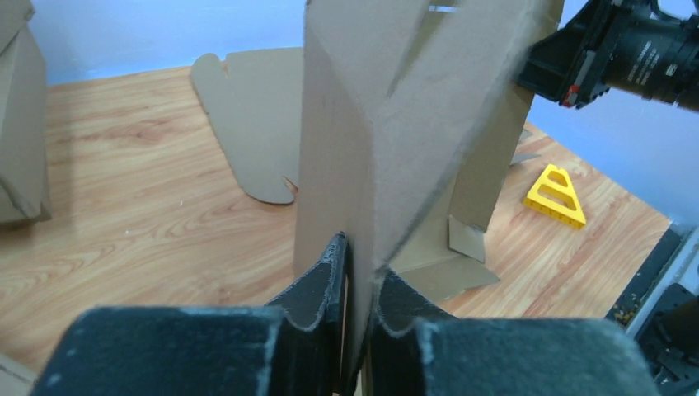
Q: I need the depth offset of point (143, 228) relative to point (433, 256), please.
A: -0.060 m
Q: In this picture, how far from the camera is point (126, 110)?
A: 0.511 m
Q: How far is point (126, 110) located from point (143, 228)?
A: 0.223 m
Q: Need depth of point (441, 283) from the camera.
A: 0.429 m
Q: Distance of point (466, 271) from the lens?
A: 0.448 m
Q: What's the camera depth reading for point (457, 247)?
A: 0.461 m
